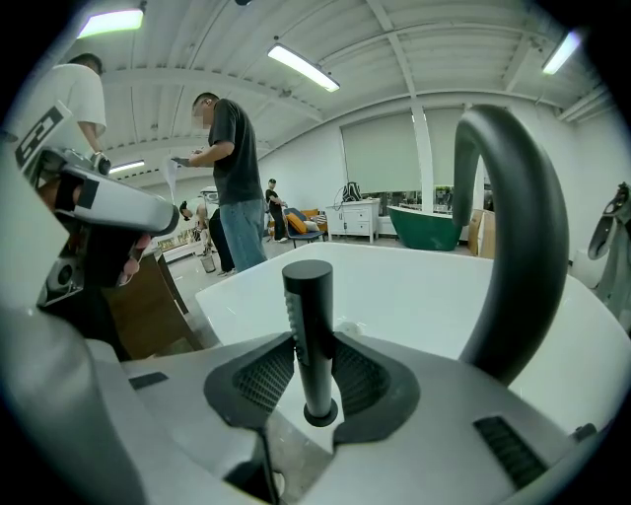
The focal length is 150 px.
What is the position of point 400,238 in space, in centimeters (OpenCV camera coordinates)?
(134.9, -31.5, 219.9)

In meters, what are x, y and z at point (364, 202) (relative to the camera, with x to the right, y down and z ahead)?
(0.799, -0.935, 2.367)

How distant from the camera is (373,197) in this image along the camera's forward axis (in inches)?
111.76

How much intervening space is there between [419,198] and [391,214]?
2.858 ft

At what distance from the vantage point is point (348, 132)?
2.53 meters

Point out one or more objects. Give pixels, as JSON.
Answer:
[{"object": "black ring", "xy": [320, 415]}, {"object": "spout", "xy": [518, 247]}]

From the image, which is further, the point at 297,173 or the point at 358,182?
the point at 297,173

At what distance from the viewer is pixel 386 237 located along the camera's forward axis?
281.1 cm

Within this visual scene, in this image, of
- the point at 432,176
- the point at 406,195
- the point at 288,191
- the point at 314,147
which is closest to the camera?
the point at 432,176

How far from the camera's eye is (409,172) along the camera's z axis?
7.328 ft

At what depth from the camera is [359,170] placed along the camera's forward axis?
2.75 meters

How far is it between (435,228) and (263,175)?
475.1cm

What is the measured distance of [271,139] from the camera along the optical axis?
3.27 metres

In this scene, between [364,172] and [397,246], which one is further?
[364,172]

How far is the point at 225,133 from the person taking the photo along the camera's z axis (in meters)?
0.54

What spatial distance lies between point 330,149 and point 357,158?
2.093ft

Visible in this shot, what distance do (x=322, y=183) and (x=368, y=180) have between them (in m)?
1.06

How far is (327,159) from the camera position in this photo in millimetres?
2952
